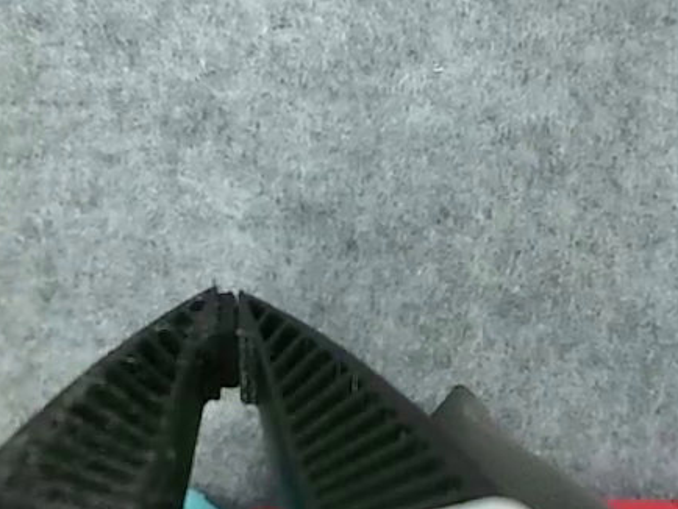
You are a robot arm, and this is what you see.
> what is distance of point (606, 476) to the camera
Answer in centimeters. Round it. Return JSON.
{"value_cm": 18}
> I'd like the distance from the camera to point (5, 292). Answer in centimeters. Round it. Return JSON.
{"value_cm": 15}
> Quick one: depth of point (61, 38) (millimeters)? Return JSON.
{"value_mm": 150}
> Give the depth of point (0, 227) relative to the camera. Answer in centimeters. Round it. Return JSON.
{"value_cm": 15}
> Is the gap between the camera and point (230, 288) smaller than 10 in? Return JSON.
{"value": true}
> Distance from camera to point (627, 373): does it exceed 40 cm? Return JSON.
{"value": false}
